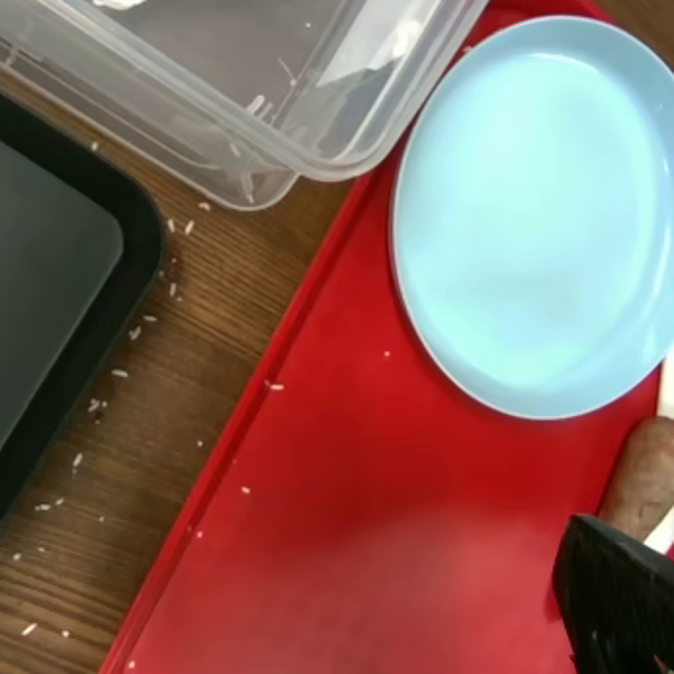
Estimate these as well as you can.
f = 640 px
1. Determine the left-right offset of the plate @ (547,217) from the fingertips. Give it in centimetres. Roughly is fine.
right 14 centimeters
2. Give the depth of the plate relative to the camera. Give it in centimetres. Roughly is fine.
31 centimeters
